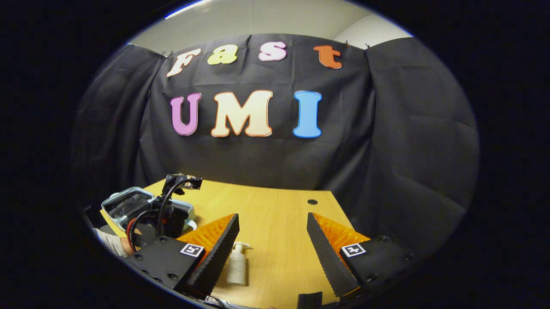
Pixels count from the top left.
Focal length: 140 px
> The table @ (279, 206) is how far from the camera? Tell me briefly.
64.4cm, roughly.
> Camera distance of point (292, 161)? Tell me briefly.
Depth: 85.1cm.
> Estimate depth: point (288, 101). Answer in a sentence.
That's 79.1cm.
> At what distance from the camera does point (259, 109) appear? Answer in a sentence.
Its depth is about 80.1cm.
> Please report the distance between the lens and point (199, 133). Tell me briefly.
Roughly 81.9cm.
